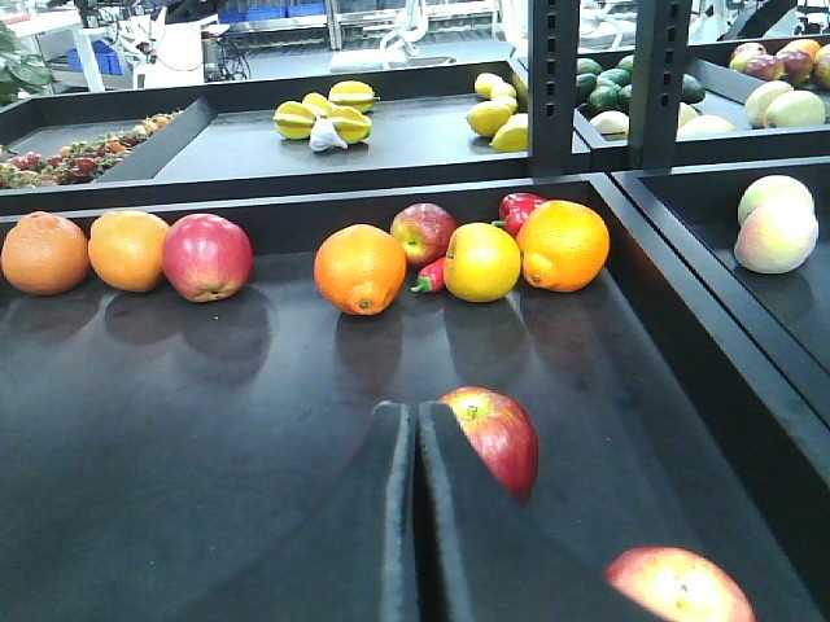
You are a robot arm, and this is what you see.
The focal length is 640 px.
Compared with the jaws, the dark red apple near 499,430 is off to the right.
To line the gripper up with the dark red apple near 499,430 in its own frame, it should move 56 mm to the right and 148 mm down.
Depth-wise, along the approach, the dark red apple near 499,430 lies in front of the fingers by 231 mm.
